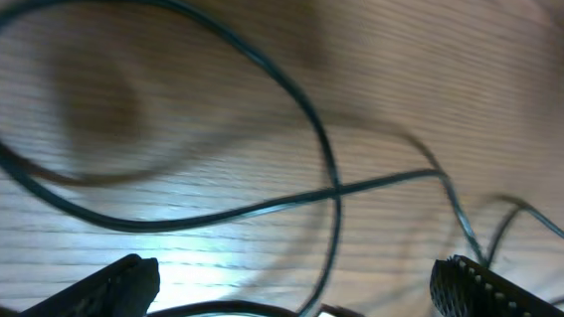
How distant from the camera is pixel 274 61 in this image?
0.498 ft

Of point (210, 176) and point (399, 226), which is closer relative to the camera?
point (210, 176)

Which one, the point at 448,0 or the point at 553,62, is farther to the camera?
the point at 553,62

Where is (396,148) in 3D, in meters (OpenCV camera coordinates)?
(0.068, -0.006, 0.188)

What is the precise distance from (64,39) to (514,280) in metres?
0.344

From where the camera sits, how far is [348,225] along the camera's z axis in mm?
187

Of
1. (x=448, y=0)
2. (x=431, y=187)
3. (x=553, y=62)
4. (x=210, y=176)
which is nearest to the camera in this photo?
(x=210, y=176)

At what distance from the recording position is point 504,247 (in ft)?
0.810

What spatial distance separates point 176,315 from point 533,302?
14.9 cm

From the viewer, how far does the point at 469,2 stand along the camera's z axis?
0.186 m

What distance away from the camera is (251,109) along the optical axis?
0.153 meters

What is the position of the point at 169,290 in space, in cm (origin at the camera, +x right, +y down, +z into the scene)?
(-5.3, 6.3, 15.6)

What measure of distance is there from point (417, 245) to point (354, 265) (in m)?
0.049

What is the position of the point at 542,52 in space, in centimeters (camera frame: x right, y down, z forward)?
(18.6, -7.6, 21.9)

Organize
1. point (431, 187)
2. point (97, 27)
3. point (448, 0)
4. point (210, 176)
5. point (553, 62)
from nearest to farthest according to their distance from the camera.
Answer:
1. point (97, 27)
2. point (210, 176)
3. point (448, 0)
4. point (431, 187)
5. point (553, 62)

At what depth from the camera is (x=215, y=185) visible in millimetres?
154

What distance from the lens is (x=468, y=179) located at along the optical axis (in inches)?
8.48

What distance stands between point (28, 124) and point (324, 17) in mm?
132

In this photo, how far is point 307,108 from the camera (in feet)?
0.533

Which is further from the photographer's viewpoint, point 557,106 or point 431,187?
point 557,106

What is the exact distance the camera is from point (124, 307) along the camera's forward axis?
88 mm

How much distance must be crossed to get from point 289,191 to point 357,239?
57 mm
